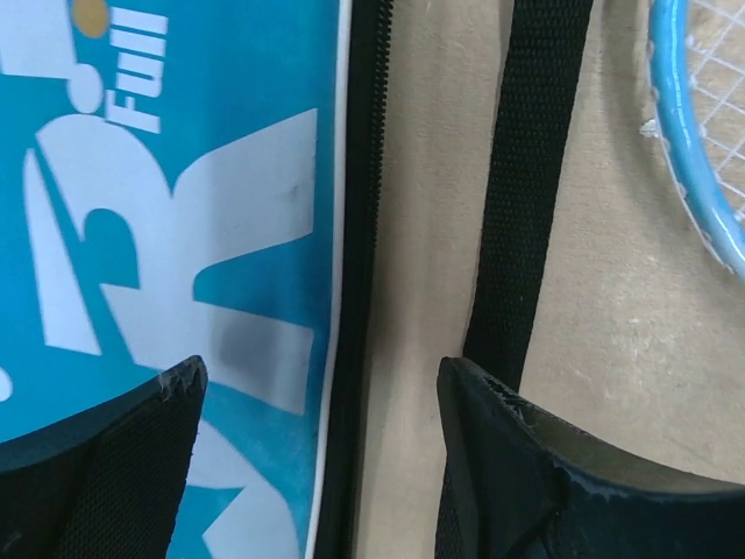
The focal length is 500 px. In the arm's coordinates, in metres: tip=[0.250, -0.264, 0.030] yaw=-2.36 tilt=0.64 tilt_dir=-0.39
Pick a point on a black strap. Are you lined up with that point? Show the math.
Black strap: at (541, 70)
Where the gripper would land if lowered vertically: (340, 359)
Gap right in the image ~ 0.052 m
Gap up in the image ~ 0.084 m
Image right, in the arm's axes = (cos(yaw), sin(yaw)) = (cos(-2.36), sin(-2.36)) = (-0.710, -0.704)
Image up, in the arm's axes = (-sin(yaw), cos(yaw)) = (0.704, -0.710)
Move = gap right * image right + gap up * image up = 0.052 * (-0.710, -0.704) + 0.084 * (0.704, -0.710) = (0.022, -0.096) m
New position = tip + move = (0.250, -0.264) + (0.022, -0.096) = (0.272, -0.360) m
Length of the move = sqrt(0.022**2 + (-0.096)**2) = 0.098 m
Lined up (within 0.02 m)? 0.098 >= 0.02, so no
